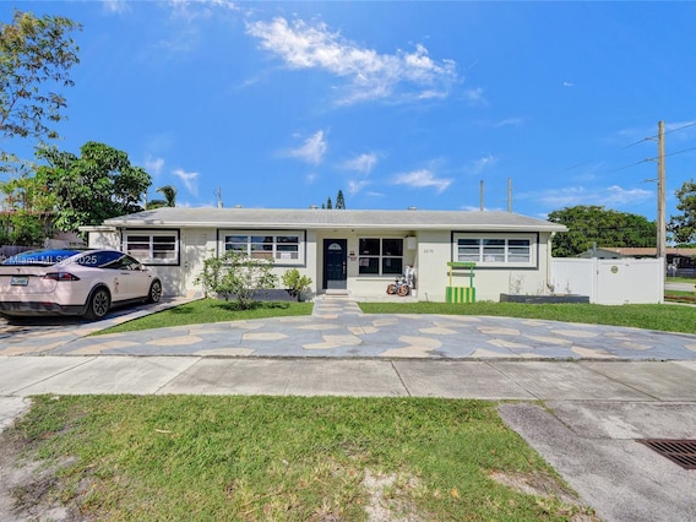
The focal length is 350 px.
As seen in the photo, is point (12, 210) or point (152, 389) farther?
point (12, 210)

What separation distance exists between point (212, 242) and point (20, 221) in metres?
5.74

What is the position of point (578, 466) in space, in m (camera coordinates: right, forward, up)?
(1.57, 2.50, -1.40)

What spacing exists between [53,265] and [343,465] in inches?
283

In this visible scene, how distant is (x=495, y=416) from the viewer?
3215 mm

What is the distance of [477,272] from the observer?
42.3 feet

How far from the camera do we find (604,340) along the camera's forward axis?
260 inches

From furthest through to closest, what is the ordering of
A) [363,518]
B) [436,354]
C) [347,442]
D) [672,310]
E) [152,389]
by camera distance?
1. [672,310]
2. [436,354]
3. [152,389]
4. [347,442]
5. [363,518]

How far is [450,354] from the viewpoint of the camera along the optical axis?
17.3 ft

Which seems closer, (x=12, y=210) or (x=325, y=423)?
(x=325, y=423)

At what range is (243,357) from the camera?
489 cm

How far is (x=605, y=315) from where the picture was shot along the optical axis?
9.46 m

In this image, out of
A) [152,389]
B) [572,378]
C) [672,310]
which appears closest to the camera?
[152,389]

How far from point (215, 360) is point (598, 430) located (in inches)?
166

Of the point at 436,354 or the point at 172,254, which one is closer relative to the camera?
the point at 436,354

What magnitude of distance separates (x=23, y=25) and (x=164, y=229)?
632cm

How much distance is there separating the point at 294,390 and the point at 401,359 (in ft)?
6.03

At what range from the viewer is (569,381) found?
4280 millimetres

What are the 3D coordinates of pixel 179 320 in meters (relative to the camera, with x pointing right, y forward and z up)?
(-3.70, 7.58, -1.29)

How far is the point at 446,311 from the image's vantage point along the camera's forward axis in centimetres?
966

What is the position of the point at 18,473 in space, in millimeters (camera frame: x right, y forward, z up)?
(-2107, 2167, -1358)

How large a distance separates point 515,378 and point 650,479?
197 cm

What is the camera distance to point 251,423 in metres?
2.85
